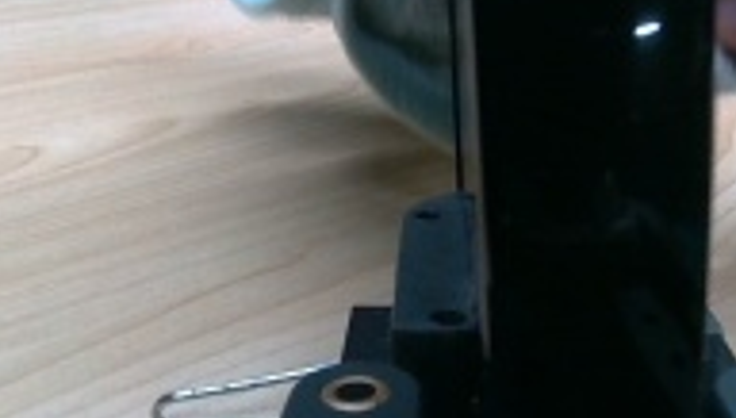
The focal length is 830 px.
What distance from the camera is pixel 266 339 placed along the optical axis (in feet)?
0.735

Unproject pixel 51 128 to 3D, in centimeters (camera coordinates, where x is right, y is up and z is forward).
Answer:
(-11.0, 2.8, 30.0)

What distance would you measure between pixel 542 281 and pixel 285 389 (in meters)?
0.156

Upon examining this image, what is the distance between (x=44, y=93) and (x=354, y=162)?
120mm

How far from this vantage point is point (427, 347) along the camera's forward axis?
8.1cm

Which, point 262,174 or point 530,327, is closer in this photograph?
point 530,327

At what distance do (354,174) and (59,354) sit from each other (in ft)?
0.396

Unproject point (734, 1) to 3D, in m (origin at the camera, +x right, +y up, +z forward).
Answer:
(0.089, 0.050, 0.194)

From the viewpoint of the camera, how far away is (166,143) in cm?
30.0

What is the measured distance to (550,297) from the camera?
63mm

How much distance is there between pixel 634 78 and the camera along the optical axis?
0.189ft

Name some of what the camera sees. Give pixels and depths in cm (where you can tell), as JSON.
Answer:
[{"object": "bent wire clip", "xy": [228, 400]}, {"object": "tray", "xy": [584, 105], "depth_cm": 5.9}]

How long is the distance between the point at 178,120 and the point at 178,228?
6.8 cm

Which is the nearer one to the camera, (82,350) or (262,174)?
(82,350)

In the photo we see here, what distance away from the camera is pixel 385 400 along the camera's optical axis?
0.073 metres

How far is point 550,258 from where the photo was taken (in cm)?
6.2

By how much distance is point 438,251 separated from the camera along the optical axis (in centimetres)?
9.8

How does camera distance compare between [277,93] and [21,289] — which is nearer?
[21,289]
